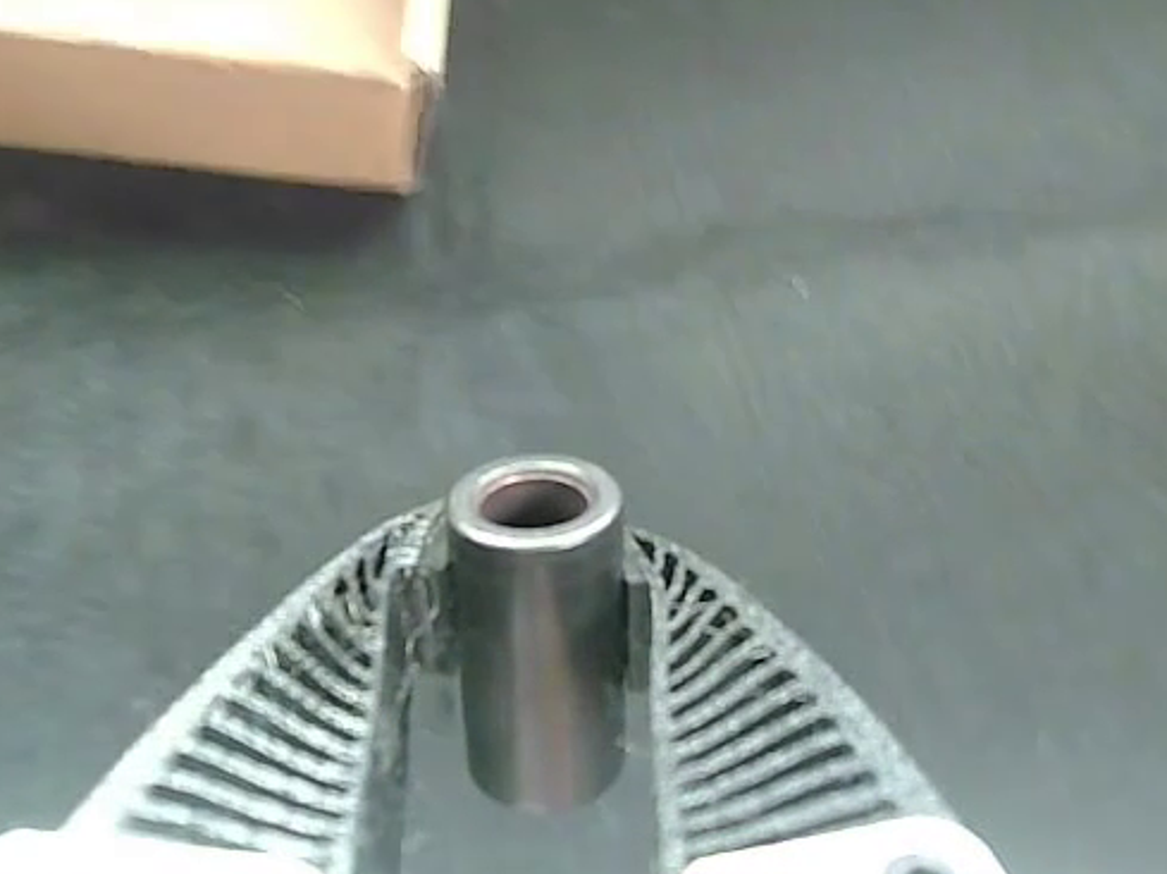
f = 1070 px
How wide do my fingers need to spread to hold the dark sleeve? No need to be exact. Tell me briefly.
Somewhere near 19 millimetres.
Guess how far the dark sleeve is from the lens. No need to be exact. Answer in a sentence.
The depth is 116 millimetres.
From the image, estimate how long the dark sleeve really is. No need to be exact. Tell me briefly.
Roughly 42 millimetres at its longest.
